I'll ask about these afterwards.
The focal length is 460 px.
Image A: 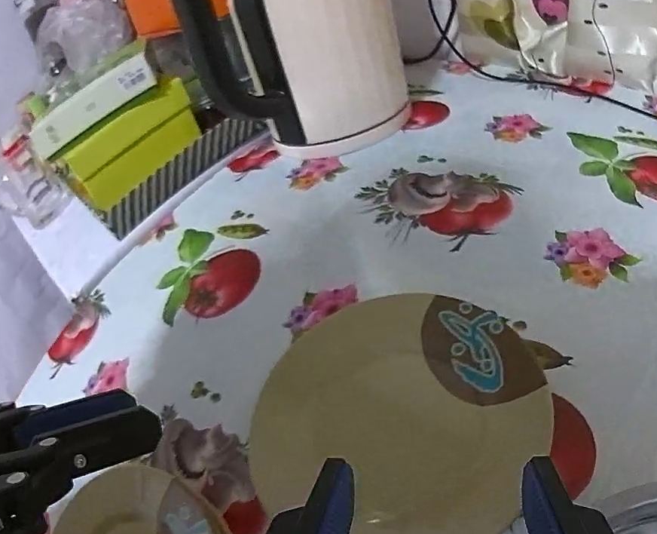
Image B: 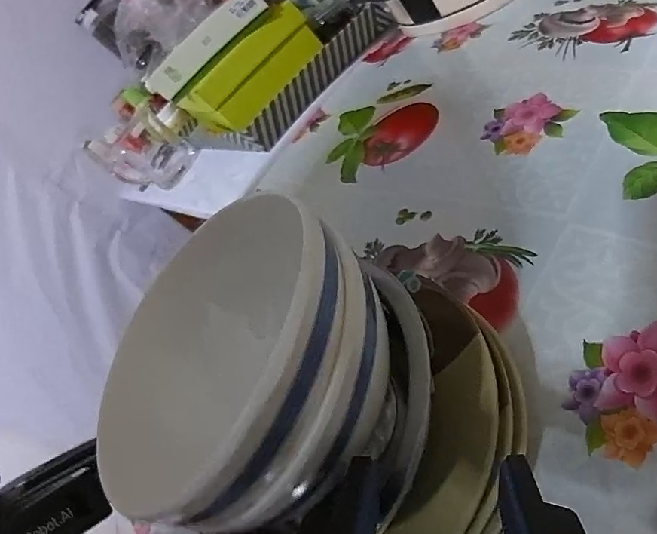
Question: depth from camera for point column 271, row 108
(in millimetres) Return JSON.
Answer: {"estimate_mm": 464}

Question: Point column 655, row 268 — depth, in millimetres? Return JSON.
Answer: {"estimate_mm": 154}

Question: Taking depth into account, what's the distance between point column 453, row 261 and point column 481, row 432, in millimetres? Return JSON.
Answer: {"estimate_mm": 107}

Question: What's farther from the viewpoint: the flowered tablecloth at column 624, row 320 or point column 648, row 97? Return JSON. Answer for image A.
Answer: {"estimate": "point column 648, row 97"}

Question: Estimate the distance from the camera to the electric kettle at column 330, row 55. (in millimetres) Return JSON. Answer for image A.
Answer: {"estimate_mm": 364}

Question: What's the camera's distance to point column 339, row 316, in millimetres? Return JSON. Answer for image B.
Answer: {"estimate_mm": 118}

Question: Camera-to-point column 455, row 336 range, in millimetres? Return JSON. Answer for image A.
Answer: {"estimate_mm": 229}

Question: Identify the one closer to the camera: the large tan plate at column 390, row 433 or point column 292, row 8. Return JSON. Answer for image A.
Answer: {"estimate": "large tan plate at column 390, row 433"}

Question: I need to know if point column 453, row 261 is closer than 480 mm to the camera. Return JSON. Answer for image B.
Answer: {"estimate": true}

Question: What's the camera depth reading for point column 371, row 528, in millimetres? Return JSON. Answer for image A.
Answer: {"estimate_mm": 178}

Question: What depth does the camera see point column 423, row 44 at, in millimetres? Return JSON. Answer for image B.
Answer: {"estimate_mm": 407}

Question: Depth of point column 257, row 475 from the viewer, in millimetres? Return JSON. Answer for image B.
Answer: {"estimate_mm": 103}

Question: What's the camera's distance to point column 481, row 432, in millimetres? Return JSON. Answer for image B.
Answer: {"estimate_mm": 137}

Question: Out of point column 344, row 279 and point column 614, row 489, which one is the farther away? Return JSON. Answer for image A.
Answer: {"estimate": "point column 344, row 279"}

